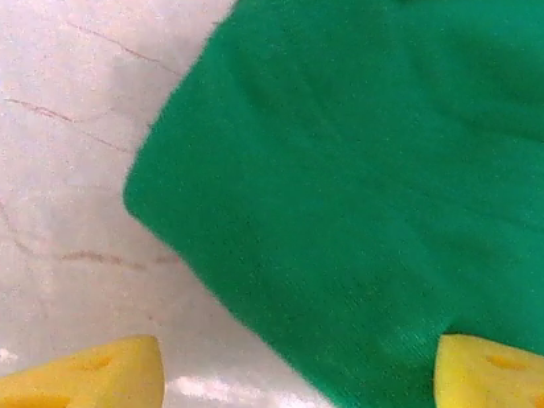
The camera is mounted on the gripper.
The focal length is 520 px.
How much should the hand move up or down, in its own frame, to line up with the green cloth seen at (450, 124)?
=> Up: 3 centimetres.
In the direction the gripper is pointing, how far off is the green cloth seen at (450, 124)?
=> 3 centimetres.
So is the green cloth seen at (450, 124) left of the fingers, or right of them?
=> Right.
